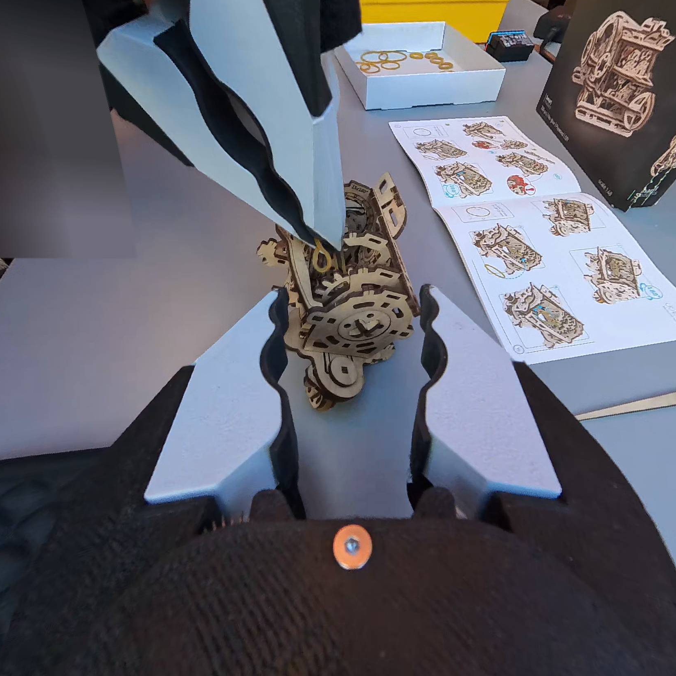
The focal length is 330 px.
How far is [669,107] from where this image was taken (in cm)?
20.9

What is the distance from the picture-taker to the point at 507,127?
13.38 inches

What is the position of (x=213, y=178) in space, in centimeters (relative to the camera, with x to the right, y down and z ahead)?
(-4.8, -6.3, 12.8)

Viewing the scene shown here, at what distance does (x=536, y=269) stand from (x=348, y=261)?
152 mm

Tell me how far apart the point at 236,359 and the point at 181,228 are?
20.7 cm

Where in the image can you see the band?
(321, 258)

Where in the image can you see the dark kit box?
[645, 73]

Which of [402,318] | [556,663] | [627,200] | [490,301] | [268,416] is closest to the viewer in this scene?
[556,663]

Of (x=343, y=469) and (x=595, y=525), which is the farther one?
(x=343, y=469)

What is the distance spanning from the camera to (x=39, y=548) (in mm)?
135

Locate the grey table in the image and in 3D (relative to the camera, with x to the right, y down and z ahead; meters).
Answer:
(93, 350), at (-0.141, 0.006, 0.201)

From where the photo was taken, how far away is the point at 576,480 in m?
0.062

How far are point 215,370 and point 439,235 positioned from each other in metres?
0.214

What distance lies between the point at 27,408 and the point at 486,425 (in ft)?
0.730

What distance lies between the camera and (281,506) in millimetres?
61

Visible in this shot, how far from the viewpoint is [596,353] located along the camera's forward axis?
0.632ft

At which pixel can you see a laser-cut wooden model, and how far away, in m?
[356,320], 0.145 m

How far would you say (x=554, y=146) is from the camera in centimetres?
32.1

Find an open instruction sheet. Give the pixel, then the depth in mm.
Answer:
(560,243), 237 mm

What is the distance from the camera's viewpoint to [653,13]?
0.696ft

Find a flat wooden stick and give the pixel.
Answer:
(666, 397)

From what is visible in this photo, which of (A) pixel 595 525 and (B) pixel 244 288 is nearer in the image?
(A) pixel 595 525

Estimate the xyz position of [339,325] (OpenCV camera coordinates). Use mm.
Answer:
(1, -6, 147)
